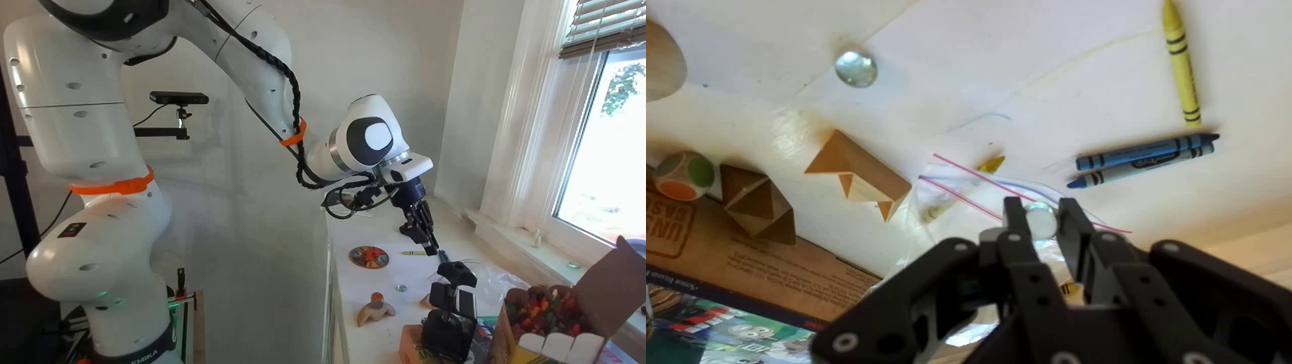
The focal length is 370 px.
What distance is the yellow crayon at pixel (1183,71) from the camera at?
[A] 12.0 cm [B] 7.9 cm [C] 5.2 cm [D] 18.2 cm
[D]
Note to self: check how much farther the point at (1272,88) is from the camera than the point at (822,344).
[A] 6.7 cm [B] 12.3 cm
[B]
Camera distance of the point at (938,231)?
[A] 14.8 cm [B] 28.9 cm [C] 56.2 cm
[B]
